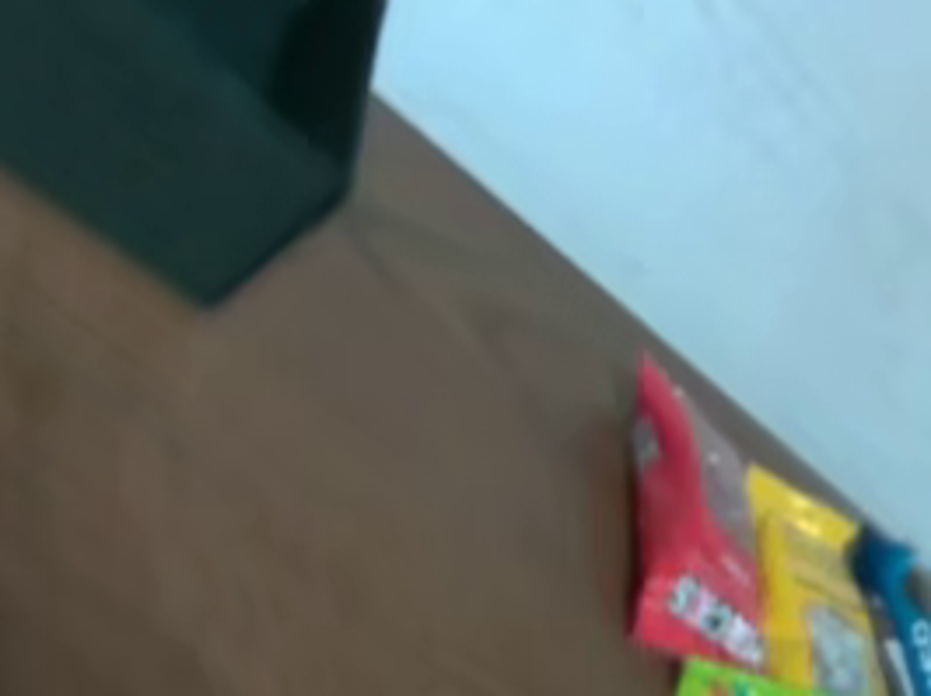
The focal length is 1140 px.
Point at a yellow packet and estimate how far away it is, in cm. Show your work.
Location: (820, 655)
Opposite edges: (792, 487), (829, 694)
Size in the image = sqrt((829 - 792)^2 + (694 - 487)^2) = 210 px
Actual size ≈ 12.0 cm
Depth = focal length * actual size / size in the image = 1140 * 12.0 / 210 = 65.1 cm
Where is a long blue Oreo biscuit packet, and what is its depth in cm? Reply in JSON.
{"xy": [883, 557], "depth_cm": 68.9}
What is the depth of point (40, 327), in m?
0.360
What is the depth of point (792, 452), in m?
0.778
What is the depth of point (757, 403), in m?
0.765
